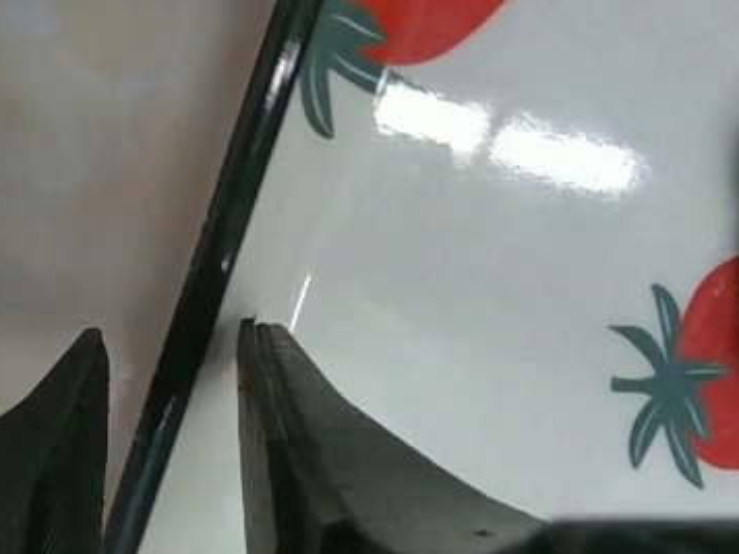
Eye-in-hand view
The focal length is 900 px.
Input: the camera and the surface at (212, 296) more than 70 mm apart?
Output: yes
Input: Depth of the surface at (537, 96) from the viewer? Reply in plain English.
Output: That's 159 mm.
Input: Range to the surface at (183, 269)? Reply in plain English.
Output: That's 157 mm.
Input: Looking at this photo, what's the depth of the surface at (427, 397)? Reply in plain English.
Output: Around 175 mm.
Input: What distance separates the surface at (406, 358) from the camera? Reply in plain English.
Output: Around 171 mm.
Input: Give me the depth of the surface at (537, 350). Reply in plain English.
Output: Maybe 176 mm.
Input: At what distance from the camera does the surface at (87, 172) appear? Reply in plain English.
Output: Looks like 147 mm.
